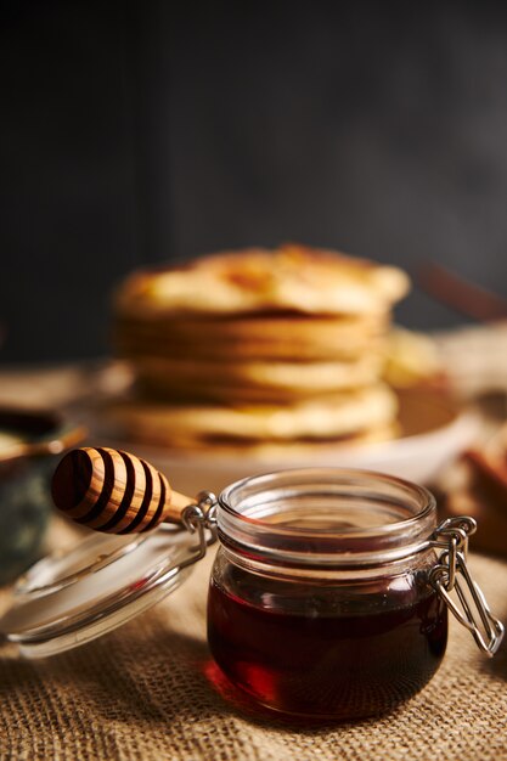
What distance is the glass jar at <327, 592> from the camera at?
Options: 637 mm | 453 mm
453 mm
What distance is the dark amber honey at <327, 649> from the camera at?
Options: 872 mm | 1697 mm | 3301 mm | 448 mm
448 mm
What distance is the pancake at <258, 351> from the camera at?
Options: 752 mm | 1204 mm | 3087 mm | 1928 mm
752 mm
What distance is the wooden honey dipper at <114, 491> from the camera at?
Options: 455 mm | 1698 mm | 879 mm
455 mm
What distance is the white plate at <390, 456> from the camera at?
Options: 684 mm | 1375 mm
684 mm
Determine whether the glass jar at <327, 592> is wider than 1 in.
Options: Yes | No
Yes
